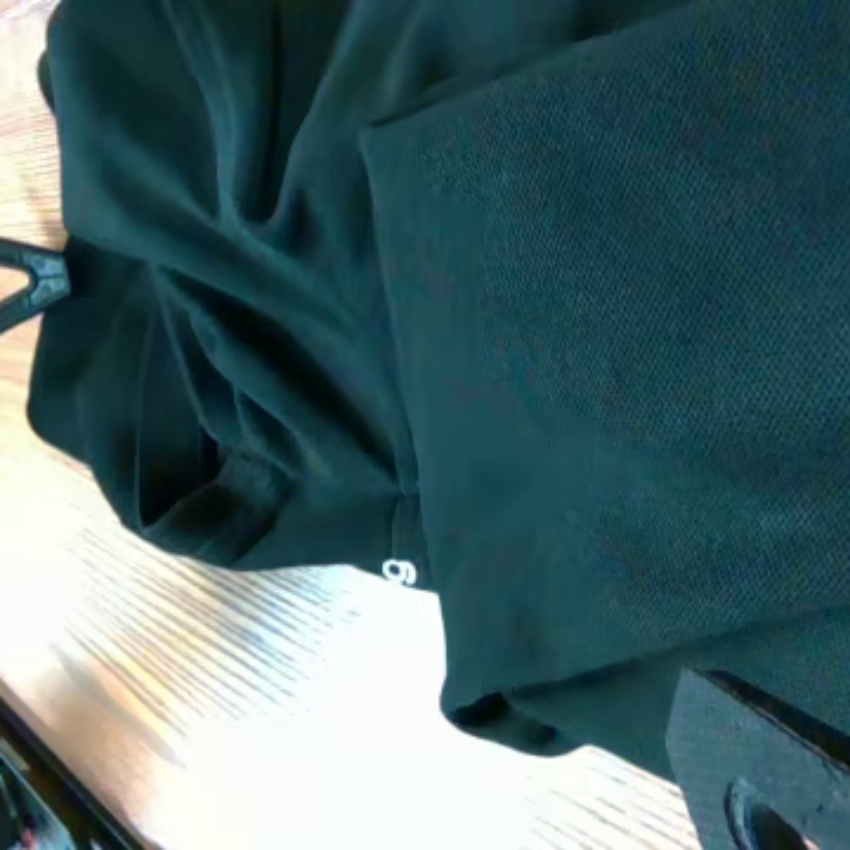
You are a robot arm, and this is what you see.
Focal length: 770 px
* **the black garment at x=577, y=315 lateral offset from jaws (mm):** right: 46
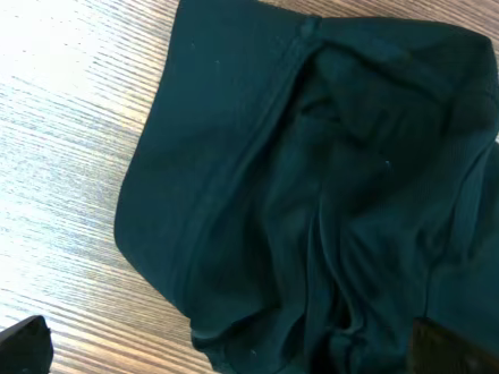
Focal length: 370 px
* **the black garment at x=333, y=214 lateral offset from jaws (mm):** right: 63
